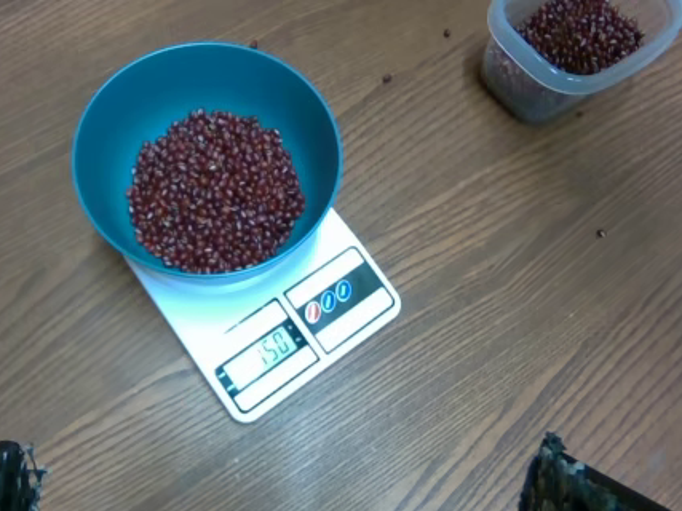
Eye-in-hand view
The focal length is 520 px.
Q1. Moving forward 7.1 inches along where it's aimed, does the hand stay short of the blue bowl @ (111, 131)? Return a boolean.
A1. true

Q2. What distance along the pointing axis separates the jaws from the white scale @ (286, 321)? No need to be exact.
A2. 26 centimeters

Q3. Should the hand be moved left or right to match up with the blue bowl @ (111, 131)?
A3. left

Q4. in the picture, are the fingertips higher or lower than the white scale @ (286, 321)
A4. lower

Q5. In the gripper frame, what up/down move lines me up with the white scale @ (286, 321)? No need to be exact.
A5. 12 centimeters down

